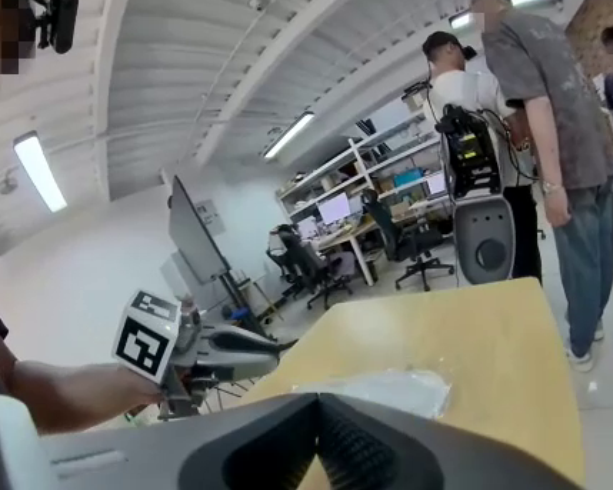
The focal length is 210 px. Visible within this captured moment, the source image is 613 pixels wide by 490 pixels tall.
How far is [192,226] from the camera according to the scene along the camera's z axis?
4.826 feet

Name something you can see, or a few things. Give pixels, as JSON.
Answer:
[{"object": "bagged shoe", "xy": [397, 389]}]

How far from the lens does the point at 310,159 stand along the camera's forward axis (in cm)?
492.6

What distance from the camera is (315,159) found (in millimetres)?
5013

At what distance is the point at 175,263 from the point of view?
2.399 metres

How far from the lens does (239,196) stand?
3.914 m

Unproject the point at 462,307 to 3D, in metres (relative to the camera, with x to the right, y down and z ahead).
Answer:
(0.339, 0.126, 0.389)

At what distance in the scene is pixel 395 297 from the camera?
58.5cm

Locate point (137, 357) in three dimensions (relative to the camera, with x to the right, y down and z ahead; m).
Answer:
(-0.184, 0.112, 0.180)

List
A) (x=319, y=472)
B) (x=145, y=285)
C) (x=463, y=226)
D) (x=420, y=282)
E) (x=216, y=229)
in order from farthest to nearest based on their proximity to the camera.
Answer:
(x=216, y=229)
(x=145, y=285)
(x=420, y=282)
(x=463, y=226)
(x=319, y=472)

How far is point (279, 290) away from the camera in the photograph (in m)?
3.909

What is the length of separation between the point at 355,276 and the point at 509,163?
2594 mm

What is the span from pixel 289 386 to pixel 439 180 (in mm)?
2877

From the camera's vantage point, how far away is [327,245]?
2.883 m

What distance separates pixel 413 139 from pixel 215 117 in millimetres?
2880

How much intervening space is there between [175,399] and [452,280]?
229.2 cm

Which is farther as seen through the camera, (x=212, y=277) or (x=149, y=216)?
(x=149, y=216)

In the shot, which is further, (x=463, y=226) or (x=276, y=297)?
(x=276, y=297)
